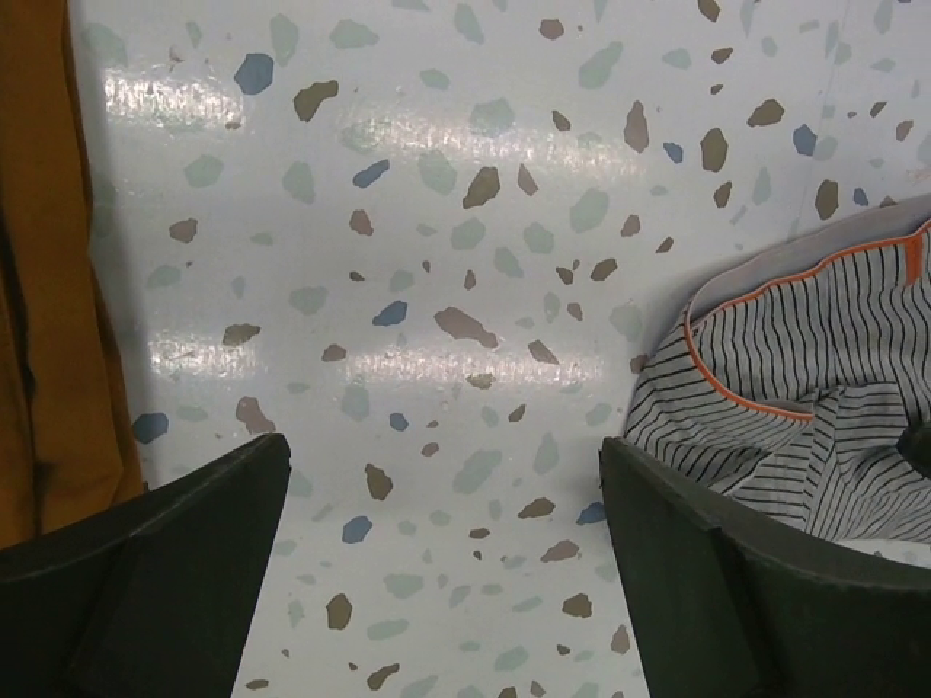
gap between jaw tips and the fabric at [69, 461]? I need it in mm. 149
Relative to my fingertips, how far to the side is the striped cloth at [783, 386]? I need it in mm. 176 to the right
